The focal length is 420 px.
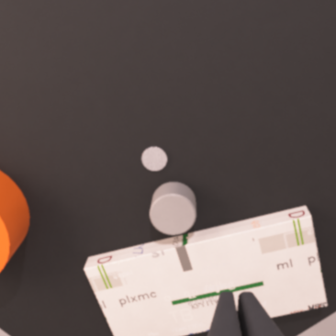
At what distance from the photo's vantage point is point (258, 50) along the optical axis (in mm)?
336

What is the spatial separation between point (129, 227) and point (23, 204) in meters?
0.099

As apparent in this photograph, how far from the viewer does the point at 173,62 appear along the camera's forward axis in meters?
0.344

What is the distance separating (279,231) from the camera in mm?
371

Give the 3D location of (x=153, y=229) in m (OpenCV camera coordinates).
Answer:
(-0.014, 0.059, 0.401)

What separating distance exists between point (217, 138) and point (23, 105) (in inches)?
6.60

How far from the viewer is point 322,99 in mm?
347

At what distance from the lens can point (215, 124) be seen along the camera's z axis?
36.0cm

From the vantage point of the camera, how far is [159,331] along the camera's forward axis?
0.420m

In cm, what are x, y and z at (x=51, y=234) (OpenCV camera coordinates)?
(-11.3, 6.5, 40.9)

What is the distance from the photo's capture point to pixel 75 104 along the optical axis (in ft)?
1.183

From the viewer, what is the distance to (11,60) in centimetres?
35.1

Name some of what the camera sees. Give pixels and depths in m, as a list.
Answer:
- coin [154,158]: 0.372 m
- cylinder [172,208]: 0.360 m
- box [204,268]: 0.389 m
